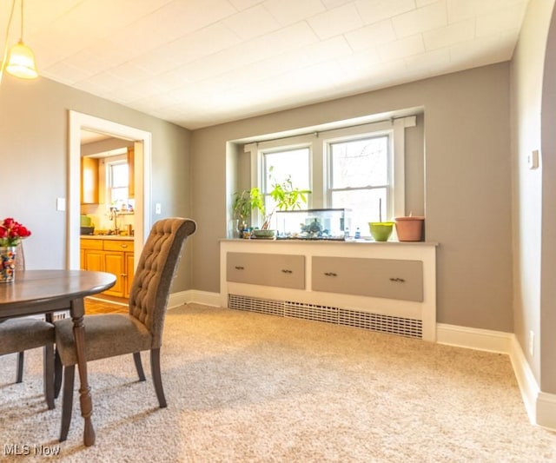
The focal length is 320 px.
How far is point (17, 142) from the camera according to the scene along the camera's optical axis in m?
2.62

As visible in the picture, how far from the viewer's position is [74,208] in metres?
2.98

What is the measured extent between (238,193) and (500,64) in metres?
2.94

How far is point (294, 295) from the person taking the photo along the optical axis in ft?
11.3

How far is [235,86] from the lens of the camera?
3010 millimetres

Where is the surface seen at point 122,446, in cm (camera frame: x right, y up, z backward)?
(-67, -93, -137)

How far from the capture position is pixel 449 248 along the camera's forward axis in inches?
106

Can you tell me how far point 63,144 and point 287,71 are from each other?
212 cm

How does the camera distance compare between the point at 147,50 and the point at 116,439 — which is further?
the point at 147,50

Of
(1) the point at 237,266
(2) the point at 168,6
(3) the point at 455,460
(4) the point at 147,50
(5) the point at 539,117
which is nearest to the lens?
(3) the point at 455,460

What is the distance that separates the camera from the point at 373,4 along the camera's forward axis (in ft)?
6.26

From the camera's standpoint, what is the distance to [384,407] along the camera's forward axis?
5.57ft

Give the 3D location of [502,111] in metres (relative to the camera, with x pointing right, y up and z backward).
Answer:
(1.74, 0.93, -2.48)

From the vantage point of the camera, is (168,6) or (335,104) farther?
(335,104)

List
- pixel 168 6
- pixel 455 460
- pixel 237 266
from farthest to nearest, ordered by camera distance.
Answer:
pixel 237 266, pixel 168 6, pixel 455 460

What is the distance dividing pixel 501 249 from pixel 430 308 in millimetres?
726

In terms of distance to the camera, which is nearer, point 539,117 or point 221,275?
point 539,117

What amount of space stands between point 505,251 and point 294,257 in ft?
6.09

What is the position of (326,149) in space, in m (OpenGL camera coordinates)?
(0.55, 0.94, -3.66)

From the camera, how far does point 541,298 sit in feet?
5.20

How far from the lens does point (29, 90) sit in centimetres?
268

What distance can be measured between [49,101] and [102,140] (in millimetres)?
2298

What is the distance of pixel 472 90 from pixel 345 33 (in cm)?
122
